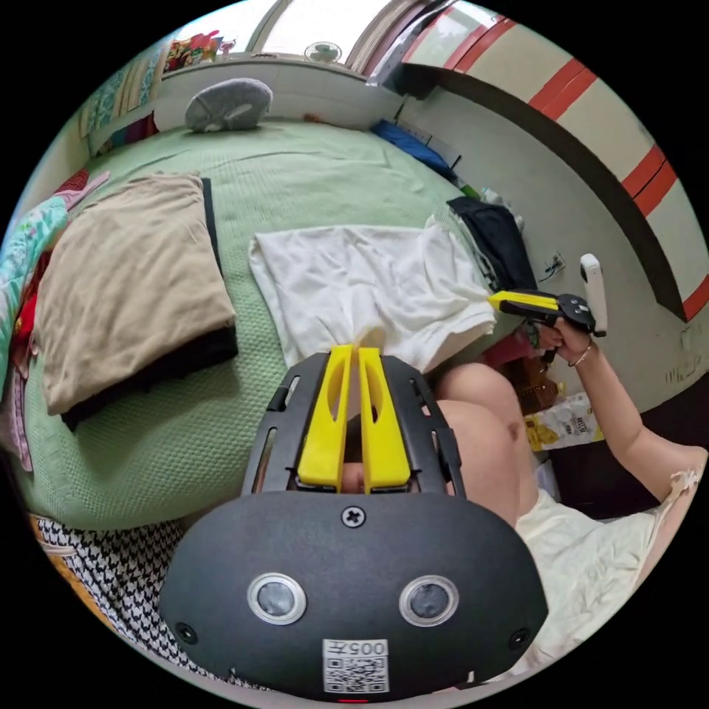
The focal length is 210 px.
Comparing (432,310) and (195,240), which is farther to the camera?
(432,310)

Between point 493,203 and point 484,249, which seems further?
point 493,203

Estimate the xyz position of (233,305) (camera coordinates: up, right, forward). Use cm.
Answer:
(8.5, -19.7, 28.9)

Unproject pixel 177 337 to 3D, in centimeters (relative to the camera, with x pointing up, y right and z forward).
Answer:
(2.5, -20.9, 18.5)

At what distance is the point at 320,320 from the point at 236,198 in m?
0.384

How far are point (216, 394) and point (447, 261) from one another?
0.597 metres

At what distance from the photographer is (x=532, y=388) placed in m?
1.200

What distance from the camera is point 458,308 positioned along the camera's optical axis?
0.450m

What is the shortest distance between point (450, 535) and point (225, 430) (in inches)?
11.23

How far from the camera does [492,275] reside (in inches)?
22.11

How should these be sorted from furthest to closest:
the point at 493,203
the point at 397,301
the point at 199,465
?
the point at 493,203 > the point at 397,301 > the point at 199,465

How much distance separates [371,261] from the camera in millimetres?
418

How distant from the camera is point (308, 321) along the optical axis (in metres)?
0.317

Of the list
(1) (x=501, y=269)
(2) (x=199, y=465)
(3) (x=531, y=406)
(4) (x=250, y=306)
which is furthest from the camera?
(3) (x=531, y=406)

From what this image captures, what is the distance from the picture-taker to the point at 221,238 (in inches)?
11.92

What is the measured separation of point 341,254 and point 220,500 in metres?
0.494

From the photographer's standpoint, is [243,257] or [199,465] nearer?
[199,465]

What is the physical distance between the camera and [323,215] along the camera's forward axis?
0.420 metres

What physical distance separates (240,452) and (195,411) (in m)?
0.083

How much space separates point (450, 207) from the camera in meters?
0.652

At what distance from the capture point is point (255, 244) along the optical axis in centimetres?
32.2

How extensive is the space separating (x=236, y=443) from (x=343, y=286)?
0.312 metres

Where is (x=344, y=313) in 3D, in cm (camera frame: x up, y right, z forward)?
(7.6, -2.3, 34.2)
